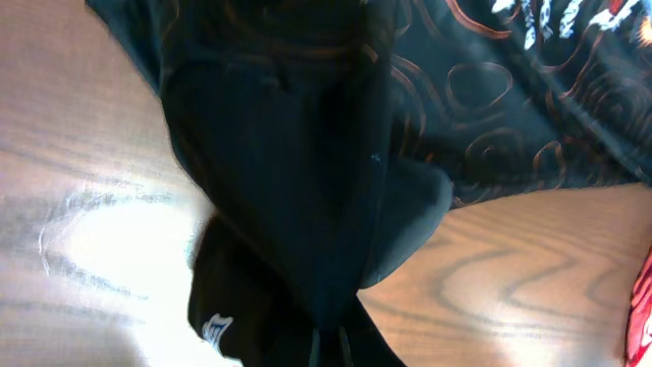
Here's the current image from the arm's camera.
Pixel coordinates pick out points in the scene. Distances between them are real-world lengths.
Prompt: How far from the point at (475, 254) is the point at (509, 130)? Answer in a sentence.
Response: The point at (509, 130) and the point at (475, 254) sit about 11.6 cm from each other.

Prompt: does the camera sit more than 18 cm from the point at (509, 130)
Response: Yep

Prompt: How far away does the point at (16, 57) sit from the point where this was shot? Answer in a sentence.
Response: The point at (16, 57) has a depth from the camera of 16.2 cm.

Prompt: Any idea how far the point at (105, 162) is from the point at (16, 57)? Answer in a sentence.
Response: The distance from the point at (105, 162) to the point at (16, 57) is 6.2 cm.

Prompt: What depth does the camera see the point at (475, 254) at? Answer in a sentence.
Response: In this image, the depth of the point at (475, 254) is roughly 30.5 cm.

Prompt: Report the depth value at the point at (94, 106). Answer in a sentence.
Response: The estimated depth of the point at (94, 106) from the camera is 17.8 cm.

Prompt: Is the point at (105, 162) more in the foreground than the point at (399, 42)?
Response: Yep

Prompt: What's the depth of the point at (119, 130) in this frame? Answer in a sentence.
Response: The point at (119, 130) sits 18.4 cm from the camera.

